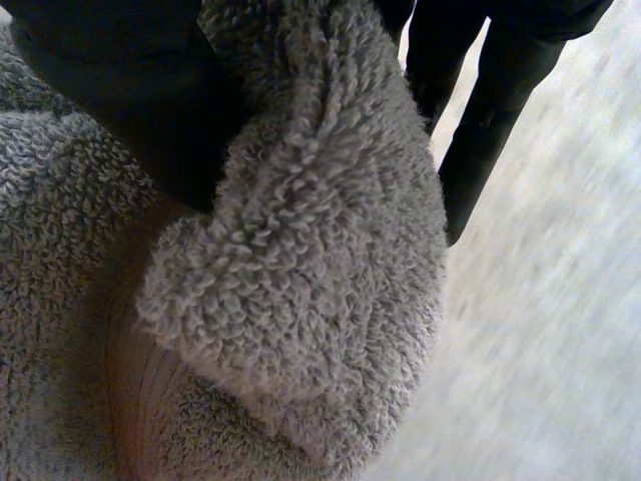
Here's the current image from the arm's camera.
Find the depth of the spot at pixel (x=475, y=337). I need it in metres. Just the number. 0.473
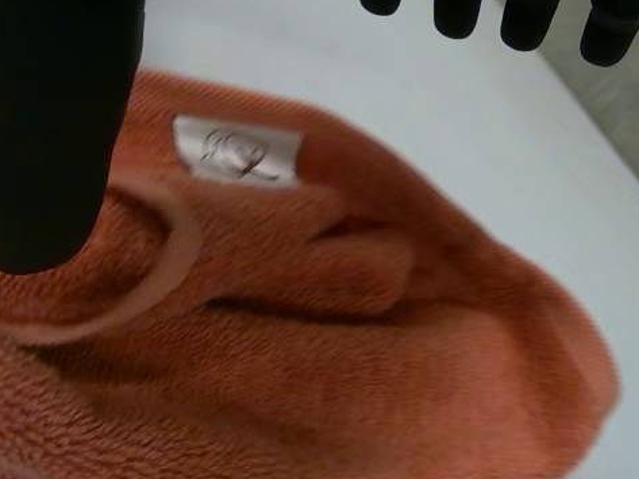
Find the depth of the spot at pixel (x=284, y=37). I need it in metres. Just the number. 0.336
